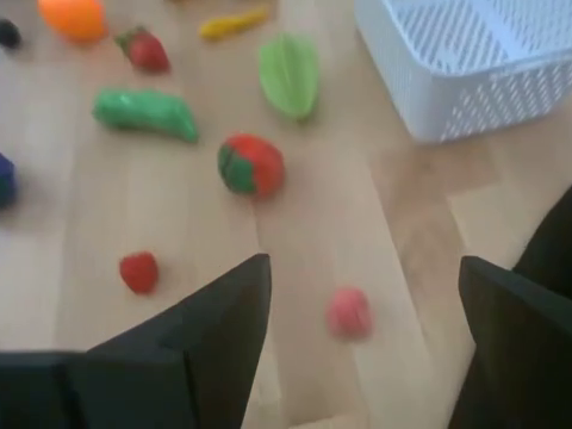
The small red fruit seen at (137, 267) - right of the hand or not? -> No.
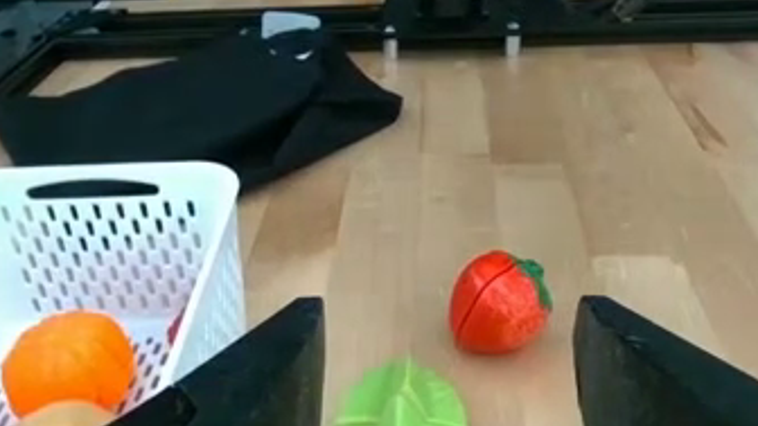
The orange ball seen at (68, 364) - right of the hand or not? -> No.
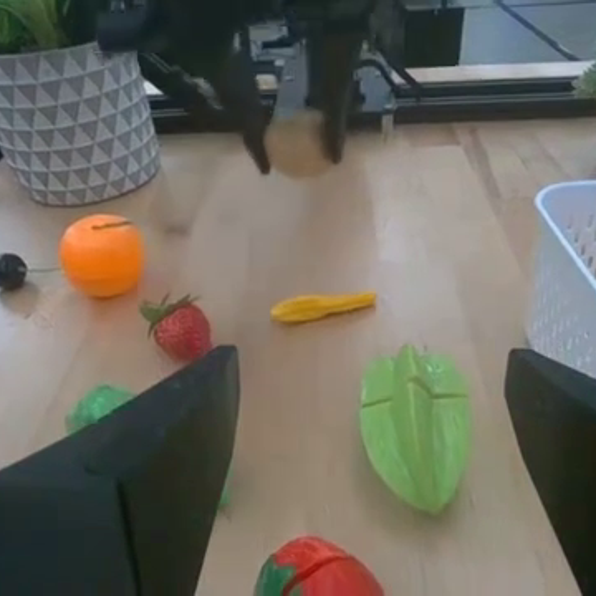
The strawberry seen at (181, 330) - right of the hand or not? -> No.
